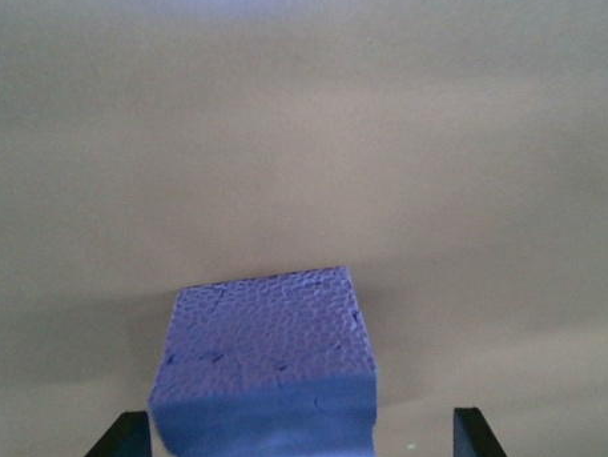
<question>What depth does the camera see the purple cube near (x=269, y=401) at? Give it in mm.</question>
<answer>140 mm</answer>
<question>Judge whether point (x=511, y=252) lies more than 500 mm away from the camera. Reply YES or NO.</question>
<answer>NO</answer>
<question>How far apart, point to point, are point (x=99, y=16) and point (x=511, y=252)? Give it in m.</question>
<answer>0.16 m</answer>
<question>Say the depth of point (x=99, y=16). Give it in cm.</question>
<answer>14 cm</answer>
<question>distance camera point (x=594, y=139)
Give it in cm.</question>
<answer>17 cm</answer>
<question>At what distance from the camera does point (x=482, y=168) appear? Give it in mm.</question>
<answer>171 mm</answer>
